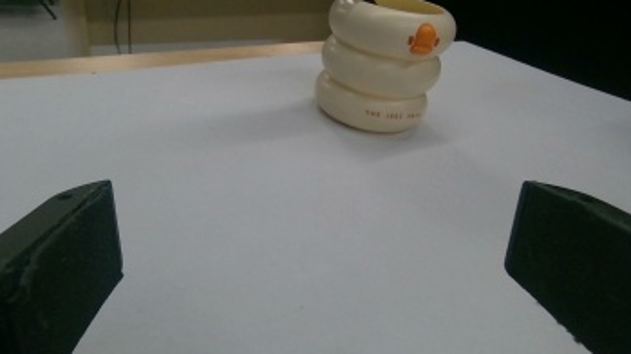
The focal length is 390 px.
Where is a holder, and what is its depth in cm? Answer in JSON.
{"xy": [384, 58], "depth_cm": 30.6}
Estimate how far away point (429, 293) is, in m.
0.205
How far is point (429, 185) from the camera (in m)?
0.291
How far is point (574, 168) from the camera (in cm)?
34.0
